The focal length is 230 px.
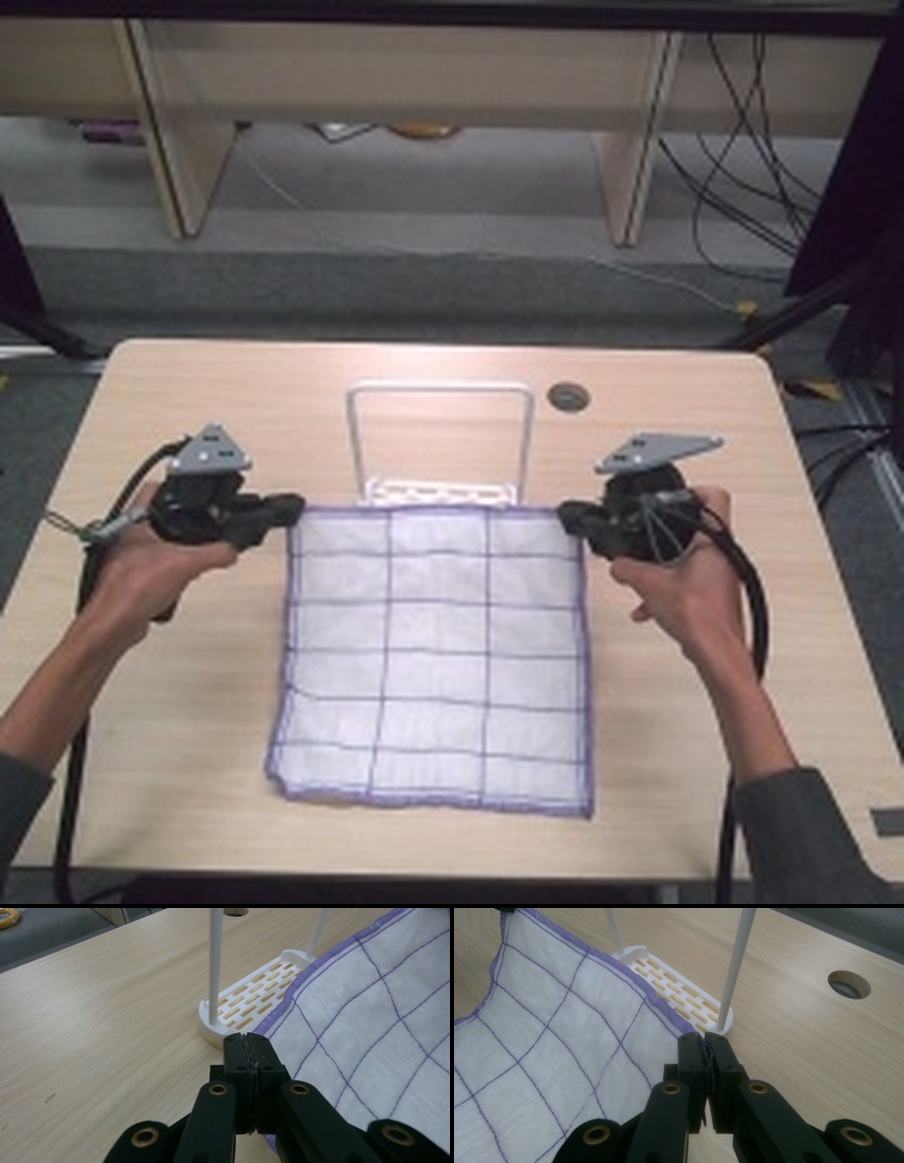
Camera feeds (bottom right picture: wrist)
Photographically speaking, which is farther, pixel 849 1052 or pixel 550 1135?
pixel 849 1052

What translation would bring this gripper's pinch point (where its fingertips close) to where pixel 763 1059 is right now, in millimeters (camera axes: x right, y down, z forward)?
(75, 17, 117)

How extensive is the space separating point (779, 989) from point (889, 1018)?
0.398 feet

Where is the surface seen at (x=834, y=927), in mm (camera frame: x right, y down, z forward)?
(950, -656, 1393)

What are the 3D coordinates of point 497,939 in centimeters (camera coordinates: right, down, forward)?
(-26.4, -14.0, 33.3)

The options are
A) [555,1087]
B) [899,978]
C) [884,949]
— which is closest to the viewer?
[555,1087]

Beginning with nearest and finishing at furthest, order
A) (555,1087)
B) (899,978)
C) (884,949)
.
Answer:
(555,1087), (899,978), (884,949)

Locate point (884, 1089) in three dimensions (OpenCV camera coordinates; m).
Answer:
(0.190, 0.050, 0.212)

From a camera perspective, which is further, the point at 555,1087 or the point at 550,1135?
the point at 555,1087

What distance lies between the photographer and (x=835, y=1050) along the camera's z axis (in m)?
0.234

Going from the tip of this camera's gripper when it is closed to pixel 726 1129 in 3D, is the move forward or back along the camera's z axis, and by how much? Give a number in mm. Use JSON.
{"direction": "back", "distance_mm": 33}

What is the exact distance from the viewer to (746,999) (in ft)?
0.887

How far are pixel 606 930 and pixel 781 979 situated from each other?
25.8 cm

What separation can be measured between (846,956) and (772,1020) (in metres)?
0.168

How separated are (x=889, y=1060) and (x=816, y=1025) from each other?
0.239 ft

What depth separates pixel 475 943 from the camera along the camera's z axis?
0.328m

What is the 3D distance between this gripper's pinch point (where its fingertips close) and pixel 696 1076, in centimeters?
3.5

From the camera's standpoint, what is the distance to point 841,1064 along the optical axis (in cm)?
22.6

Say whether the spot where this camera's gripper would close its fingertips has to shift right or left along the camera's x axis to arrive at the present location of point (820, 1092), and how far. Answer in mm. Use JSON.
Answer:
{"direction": "right", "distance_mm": 122}

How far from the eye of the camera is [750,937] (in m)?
0.335

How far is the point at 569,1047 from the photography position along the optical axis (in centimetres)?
21.6

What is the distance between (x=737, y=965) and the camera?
0.153 m

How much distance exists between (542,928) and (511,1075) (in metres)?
0.143

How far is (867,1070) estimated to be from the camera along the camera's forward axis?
22.2 cm

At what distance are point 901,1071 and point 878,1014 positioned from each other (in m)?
0.070

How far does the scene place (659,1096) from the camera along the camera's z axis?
6.6 cm
